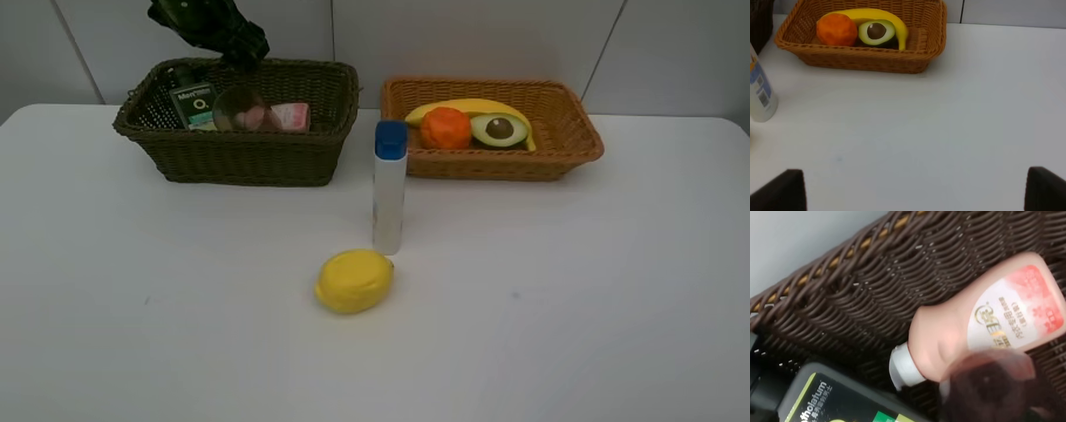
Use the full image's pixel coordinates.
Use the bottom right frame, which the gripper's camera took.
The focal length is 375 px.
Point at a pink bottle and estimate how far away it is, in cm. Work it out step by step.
Location: (986, 318)
Edges: (889, 369), (1058, 285)
Apparent span = sqrt((1058 - 889)**2 + (369 - 285)**2) = 189 px
Physical span ~ 11.1 cm
Distance = focal length * physical span / apparent span = 375 * 11.1 / 189 = 22.0 cm
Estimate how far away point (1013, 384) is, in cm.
19.0
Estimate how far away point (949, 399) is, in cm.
20.1
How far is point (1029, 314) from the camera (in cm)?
21.6
